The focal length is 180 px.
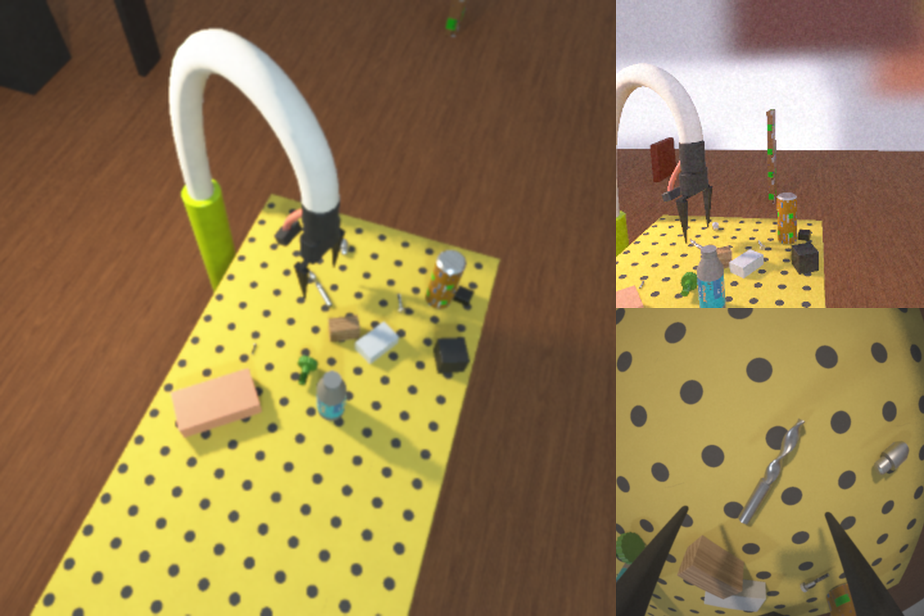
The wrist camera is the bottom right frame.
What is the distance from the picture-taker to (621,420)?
4.75 inches

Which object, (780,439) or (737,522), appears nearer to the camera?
(780,439)

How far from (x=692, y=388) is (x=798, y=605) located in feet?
1.095

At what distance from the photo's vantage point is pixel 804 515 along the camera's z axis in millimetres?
166

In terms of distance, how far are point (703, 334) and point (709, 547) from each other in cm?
18.9

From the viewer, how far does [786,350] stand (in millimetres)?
116

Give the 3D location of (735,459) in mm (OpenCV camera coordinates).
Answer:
(-27, -2, 142)

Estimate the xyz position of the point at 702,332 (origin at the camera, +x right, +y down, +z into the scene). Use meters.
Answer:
(-0.049, -0.097, 0.105)

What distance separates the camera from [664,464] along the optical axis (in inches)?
5.44

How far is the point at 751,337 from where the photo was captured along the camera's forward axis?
111mm

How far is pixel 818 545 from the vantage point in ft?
0.598

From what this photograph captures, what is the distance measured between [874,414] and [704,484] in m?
0.158

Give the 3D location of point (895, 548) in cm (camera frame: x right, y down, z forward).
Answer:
(19.0, 12.8, 20.6)

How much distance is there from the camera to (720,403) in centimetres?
12.6

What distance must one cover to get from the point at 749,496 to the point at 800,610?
0.263 meters

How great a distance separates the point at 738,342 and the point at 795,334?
4.2cm

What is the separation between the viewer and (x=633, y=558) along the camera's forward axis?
14.0 cm

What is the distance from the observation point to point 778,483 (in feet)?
0.498

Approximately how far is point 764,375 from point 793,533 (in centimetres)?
14.7
